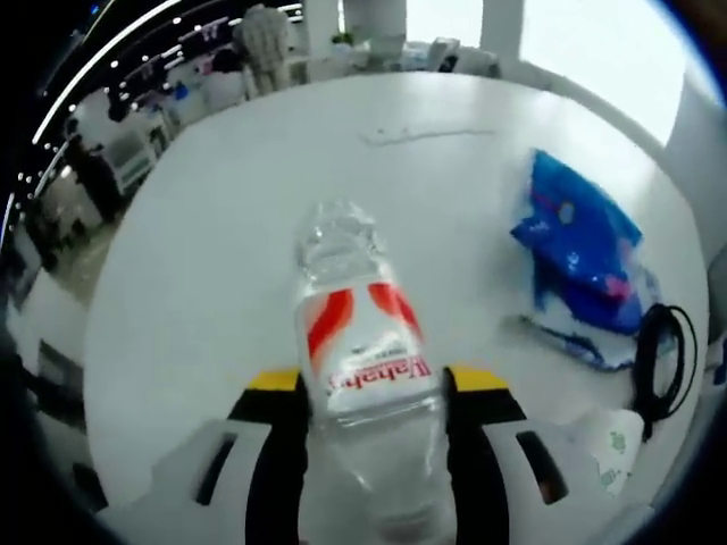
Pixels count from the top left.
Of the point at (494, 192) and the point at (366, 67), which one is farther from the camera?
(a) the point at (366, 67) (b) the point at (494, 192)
(a)
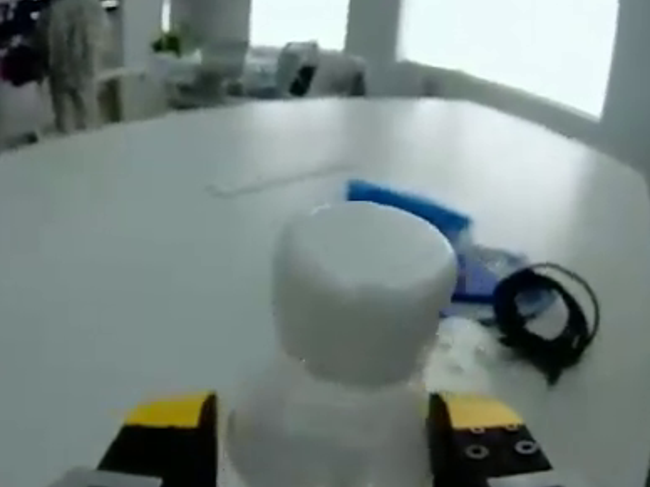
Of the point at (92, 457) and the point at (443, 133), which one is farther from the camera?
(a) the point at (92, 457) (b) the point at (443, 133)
(b)
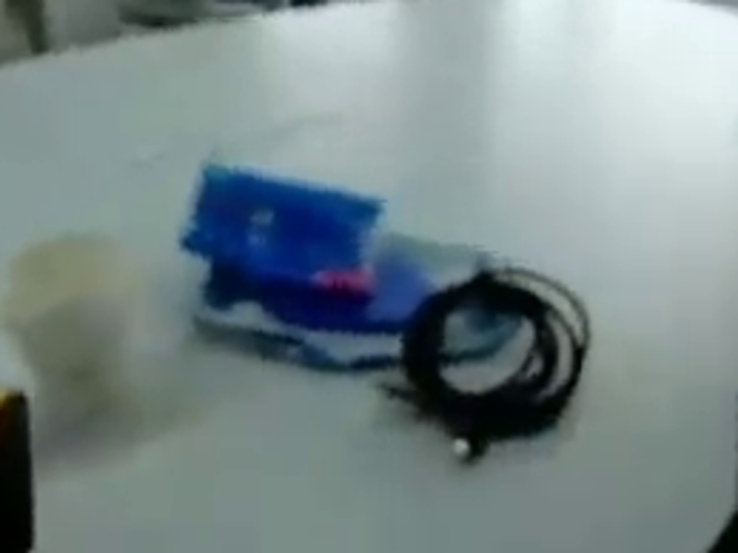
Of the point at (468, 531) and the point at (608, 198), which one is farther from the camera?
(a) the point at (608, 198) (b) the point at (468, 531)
(a)
